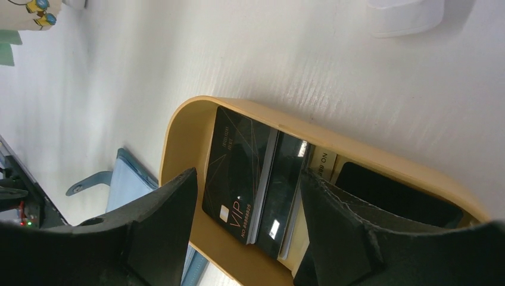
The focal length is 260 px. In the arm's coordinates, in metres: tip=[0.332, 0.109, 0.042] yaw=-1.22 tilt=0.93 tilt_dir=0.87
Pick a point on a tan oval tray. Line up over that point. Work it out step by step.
Tan oval tray: pixel (173, 126)
Spot straight below the gripper: (262, 168)
Offset right in the image ≈ -0.059 m
Offset up in the image ≈ 0.026 m
Image right, in the arm's axes = (cos(yaw), sin(yaw)) = (cos(-1.22), sin(-1.22)) = (0.344, -0.939)
Image up, in the arm's axes = (-sin(yaw), cos(yaw)) = (0.939, 0.344)
Move = offset right × image right + offset up × image up = -0.059 × (0.344, -0.939) + 0.026 × (0.939, 0.344) = (0.004, 0.064) m
Target = tip + move = (0.332, 0.109) + (0.004, 0.064) = (0.336, 0.173) m
Distance to move = √(0.004² + 0.064²) = 0.064 m
Lined up before moving (within 0.02 m)? 0.064 ≥ 0.02, so no
